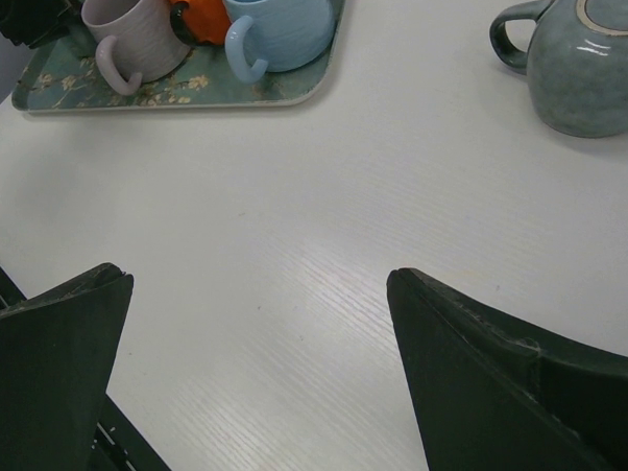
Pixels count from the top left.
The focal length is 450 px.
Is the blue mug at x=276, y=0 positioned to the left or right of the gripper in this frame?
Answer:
Right, no doubt.
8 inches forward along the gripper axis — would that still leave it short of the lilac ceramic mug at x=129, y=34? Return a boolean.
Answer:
true
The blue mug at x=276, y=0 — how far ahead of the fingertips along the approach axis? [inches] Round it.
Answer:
Roughly 12 inches ahead of the tips.
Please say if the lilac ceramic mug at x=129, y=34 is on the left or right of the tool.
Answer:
left
